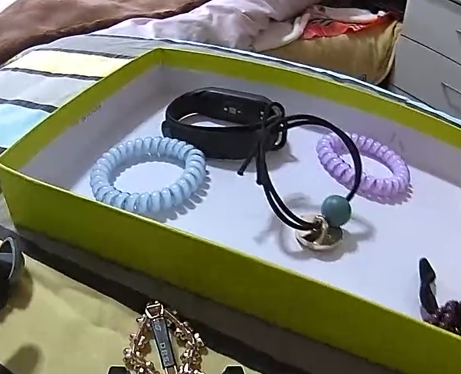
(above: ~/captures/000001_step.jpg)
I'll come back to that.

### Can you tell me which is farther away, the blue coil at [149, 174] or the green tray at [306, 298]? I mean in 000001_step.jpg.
the blue coil

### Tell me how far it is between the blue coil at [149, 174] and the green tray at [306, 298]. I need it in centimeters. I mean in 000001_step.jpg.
about 10.4cm

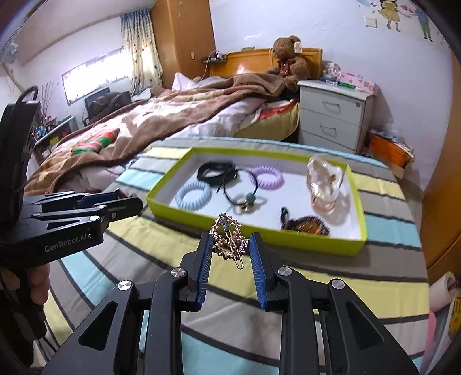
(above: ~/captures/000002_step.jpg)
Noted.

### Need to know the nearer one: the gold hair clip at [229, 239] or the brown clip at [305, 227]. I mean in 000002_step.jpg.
the gold hair clip

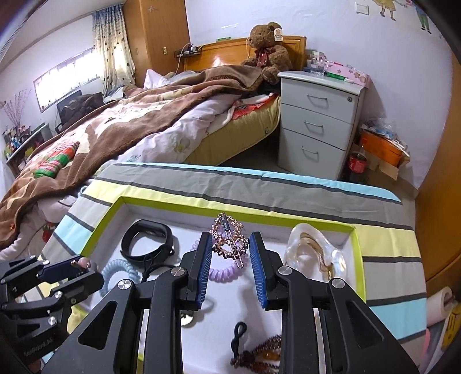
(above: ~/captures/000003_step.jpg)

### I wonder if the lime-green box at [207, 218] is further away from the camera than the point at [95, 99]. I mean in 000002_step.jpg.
no

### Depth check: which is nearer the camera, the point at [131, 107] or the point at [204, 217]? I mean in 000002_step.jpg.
the point at [204, 217]

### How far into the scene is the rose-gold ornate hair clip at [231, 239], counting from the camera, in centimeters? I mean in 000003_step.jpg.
about 12.5cm

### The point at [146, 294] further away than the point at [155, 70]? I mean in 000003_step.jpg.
no

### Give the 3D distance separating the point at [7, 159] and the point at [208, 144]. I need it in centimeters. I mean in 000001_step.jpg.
about 9.4cm

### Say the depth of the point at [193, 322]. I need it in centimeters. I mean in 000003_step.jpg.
about 12.0cm

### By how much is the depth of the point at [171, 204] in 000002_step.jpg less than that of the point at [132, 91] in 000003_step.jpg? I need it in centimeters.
116.8cm

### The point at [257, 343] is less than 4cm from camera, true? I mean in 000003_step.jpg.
no

